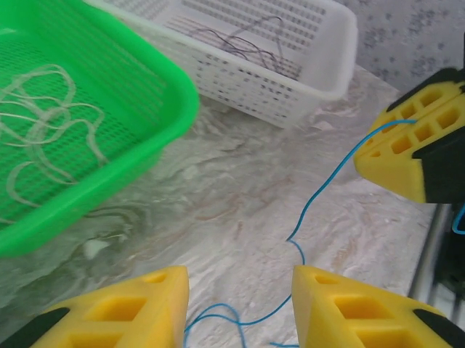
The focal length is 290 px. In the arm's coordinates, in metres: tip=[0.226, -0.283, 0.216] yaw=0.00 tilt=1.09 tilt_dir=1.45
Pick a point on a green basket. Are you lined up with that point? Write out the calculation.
Green basket: at (146, 97)
Spot straight below the gripper: (189, 343)
Offset right in the image ≈ -0.080 m
Offset up in the image ≈ 0.242 m
Image right, in the arm's axes = (cos(yaw), sin(yaw)) = (cos(0.00), sin(0.00)) = (1.000, 0.000)
Image up, in the arm's axes = (-sin(yaw), cos(yaw)) = (0.000, 1.000)
Move = offset right × image right + offset up × image up = -0.080 × (1.000, 0.000) + 0.242 × (0.000, 1.000) = (-0.080, 0.242) m
New position = tip + move = (0.226, -0.283) + (-0.080, 0.242) = (0.146, -0.041) m
Distance to move = √((-0.080)² + 0.242²) = 0.255 m
Lined up (within 0.02 m)? 0.255 ≥ 0.02, so no
